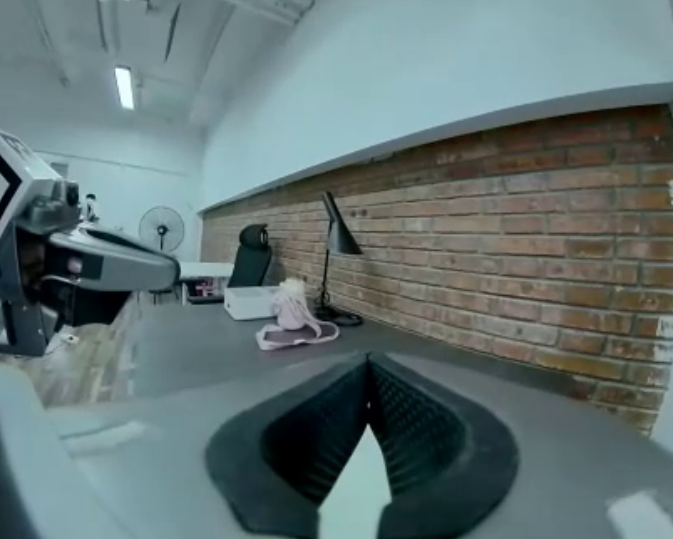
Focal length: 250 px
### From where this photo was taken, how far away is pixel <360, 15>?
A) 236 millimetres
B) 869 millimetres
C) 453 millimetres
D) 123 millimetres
B) 869 millimetres

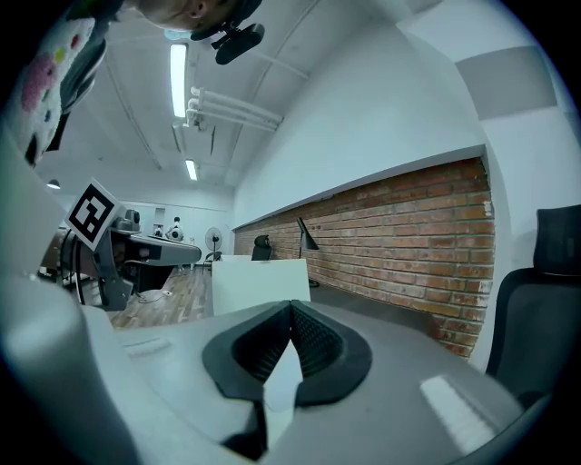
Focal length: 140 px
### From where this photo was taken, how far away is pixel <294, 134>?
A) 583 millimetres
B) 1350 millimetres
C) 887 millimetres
B) 1350 millimetres

